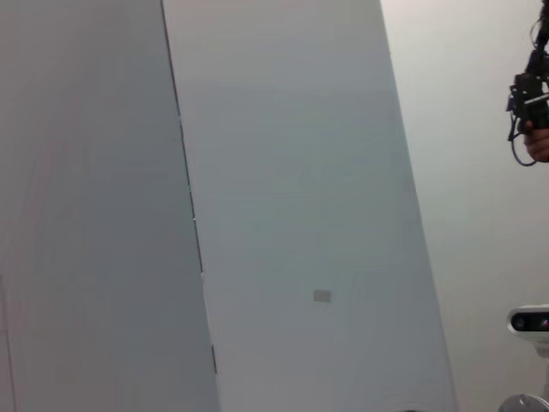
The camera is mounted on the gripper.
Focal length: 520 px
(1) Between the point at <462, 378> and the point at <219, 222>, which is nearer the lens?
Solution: the point at <219, 222>
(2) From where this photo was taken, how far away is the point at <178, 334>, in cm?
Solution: 77.0cm
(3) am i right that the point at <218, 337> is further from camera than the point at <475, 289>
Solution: no
